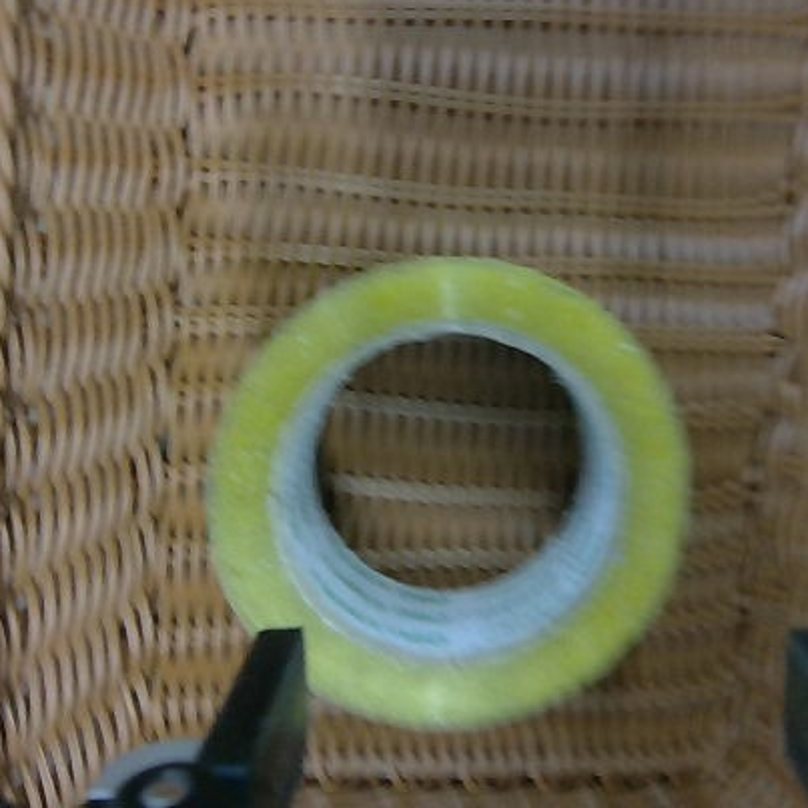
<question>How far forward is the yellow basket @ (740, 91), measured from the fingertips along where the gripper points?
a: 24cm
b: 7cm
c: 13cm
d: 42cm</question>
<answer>c</answer>
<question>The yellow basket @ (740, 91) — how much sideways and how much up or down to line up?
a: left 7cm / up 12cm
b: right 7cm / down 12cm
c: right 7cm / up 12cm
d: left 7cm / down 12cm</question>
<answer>c</answer>
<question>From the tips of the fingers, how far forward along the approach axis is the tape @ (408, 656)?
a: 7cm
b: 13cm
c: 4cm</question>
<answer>a</answer>
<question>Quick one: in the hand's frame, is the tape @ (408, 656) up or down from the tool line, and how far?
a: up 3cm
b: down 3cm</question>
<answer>b</answer>
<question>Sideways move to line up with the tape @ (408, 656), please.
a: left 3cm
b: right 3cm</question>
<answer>a</answer>
